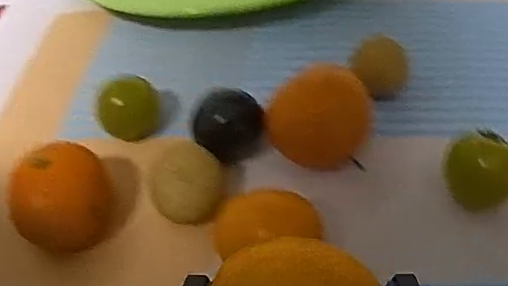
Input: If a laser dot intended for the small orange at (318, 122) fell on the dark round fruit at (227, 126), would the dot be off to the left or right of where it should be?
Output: Left
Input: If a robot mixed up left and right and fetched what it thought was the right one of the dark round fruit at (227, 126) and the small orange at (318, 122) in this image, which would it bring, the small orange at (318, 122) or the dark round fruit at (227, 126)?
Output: The dark round fruit
